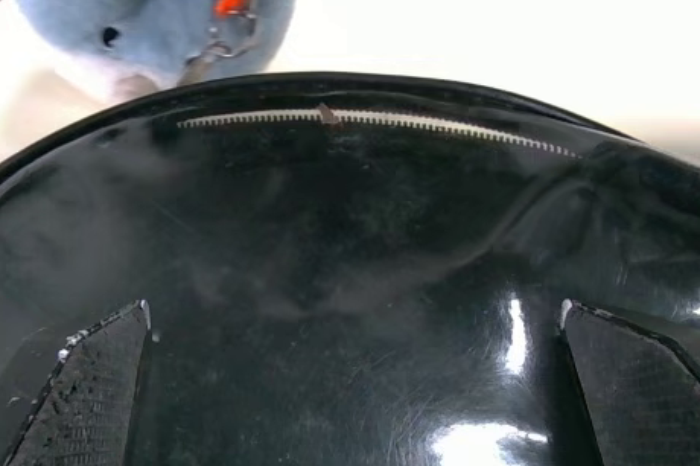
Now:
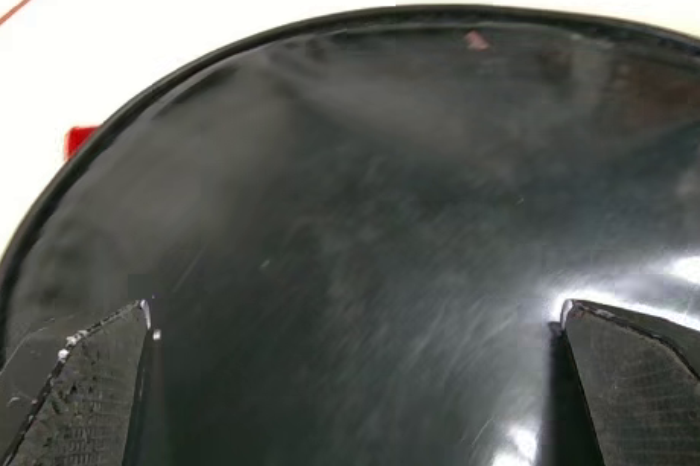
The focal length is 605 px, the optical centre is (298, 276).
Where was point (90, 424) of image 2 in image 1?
on the gripper
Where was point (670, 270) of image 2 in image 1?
hidden
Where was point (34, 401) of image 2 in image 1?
on the gripper
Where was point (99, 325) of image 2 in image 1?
on the gripper
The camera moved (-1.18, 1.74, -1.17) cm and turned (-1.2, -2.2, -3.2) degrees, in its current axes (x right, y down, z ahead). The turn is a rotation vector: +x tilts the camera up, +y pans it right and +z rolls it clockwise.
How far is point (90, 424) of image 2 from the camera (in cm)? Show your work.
In image 1: it moves with the camera, so can't triangulate
Estimated depth ≈ 7.8 cm
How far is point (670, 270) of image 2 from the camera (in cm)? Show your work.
In image 1: hidden, so can't triangulate
Estimated depth ≈ 11.0 cm
